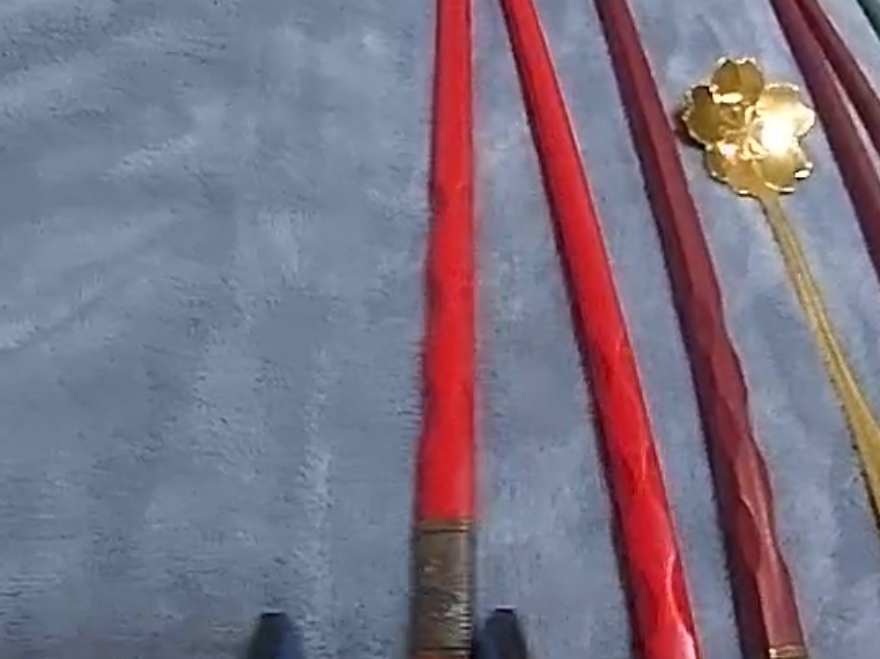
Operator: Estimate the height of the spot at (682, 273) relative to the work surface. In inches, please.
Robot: 0.0 in.
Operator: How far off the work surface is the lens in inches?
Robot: 5.0 in.
